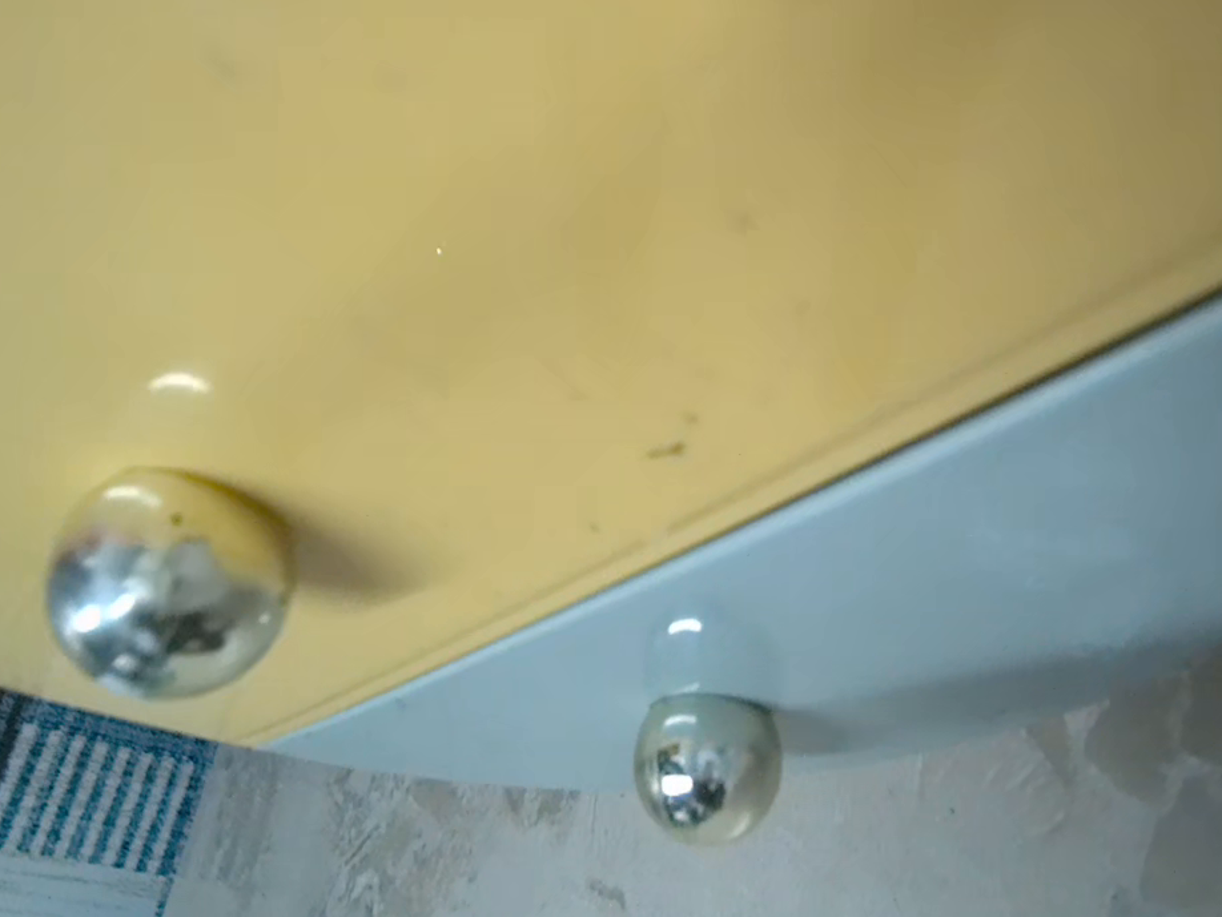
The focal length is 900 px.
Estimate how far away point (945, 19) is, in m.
0.042
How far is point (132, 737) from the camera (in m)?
0.612
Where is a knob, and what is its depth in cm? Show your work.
Location: (193, 537)
Edge pixels: (134, 695), (201, 481)
Apparent size = sqrt((201 - 134)**2 + (695 - 481)**2) = 224 px
Physical size ~ 1.8 cm
Depth = focal length * physical size / apparent size = 900 * 1.8 / 224 = 7.2 cm
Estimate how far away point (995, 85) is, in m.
0.044
